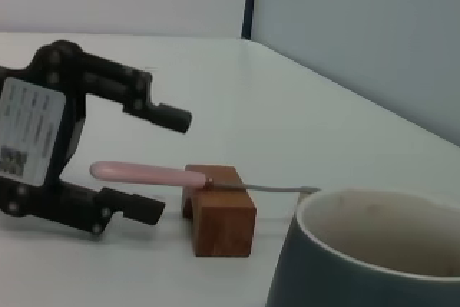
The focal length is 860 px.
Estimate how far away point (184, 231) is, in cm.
48.2
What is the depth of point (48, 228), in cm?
45.8
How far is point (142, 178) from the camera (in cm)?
45.7
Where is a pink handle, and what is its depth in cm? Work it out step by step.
Position in the image: (122, 172)
Endpoints: (90, 169), (206, 179)
Size in the image = √((206 − 90)² + (179 − 169)²) = 116 px
Real size ≈ 6.0 cm
Distance from the camera = focal length × real size / size in the image = 860 × 6.0 / 116 = 44.5 cm
